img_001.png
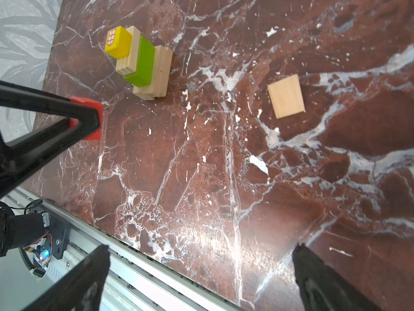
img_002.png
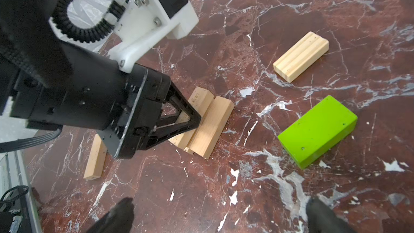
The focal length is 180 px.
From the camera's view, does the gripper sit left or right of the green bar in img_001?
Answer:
right
